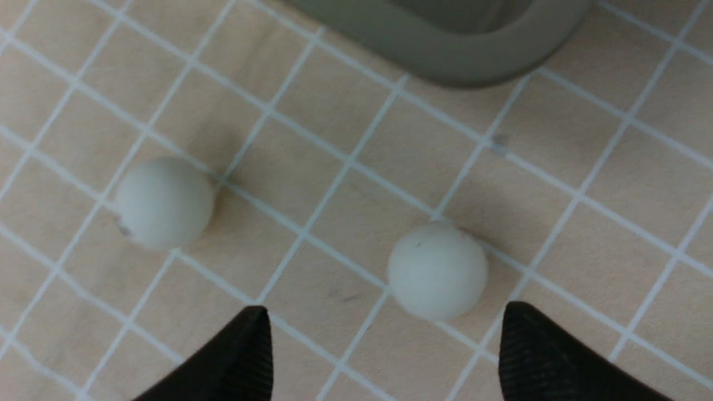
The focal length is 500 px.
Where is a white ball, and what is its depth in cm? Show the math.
Pixel: (436, 260)
Edge pixels: (393, 248), (480, 296)
Span in the image = √((480 − 393)² + (296 − 248)²) = 99 px
Physical span ≈ 3.8 cm
Depth = focal length × physical span ÷ span in the image = 500 × 3.8 ÷ 99 = 19.2 cm
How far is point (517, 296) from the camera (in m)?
0.222
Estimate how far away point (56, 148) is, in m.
0.253
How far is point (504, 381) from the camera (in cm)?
11.4
